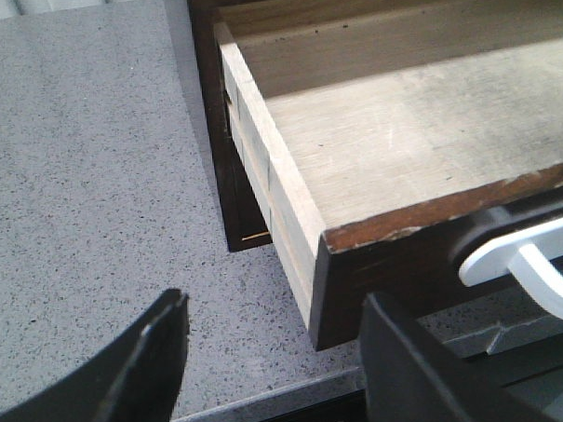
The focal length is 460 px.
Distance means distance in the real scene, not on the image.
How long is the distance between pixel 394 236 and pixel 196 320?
8.78 inches

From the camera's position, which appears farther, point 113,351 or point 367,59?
point 367,59

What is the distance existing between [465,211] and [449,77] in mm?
204

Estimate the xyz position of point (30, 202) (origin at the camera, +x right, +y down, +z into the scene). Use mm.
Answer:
(-226, -8, 415)

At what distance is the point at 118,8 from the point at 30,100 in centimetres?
23.4

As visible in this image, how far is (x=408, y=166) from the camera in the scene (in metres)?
0.271

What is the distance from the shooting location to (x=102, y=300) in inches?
13.65

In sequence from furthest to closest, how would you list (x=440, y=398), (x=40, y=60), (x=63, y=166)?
(x=40, y=60), (x=63, y=166), (x=440, y=398)

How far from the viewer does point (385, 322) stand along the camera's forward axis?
97 millimetres

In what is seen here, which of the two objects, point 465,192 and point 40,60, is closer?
point 465,192

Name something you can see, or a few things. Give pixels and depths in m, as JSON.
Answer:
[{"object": "drawer", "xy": [396, 137], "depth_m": 0.286}]

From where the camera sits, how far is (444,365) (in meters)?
0.082

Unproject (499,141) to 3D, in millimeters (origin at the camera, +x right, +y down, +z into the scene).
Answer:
(133, -43, 283)

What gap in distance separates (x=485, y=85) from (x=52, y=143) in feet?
1.327

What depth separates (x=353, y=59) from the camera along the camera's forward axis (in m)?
0.321

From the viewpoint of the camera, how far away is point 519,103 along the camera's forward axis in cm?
30.5

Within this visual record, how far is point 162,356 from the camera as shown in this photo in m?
0.089

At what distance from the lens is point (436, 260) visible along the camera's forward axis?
0.167 meters
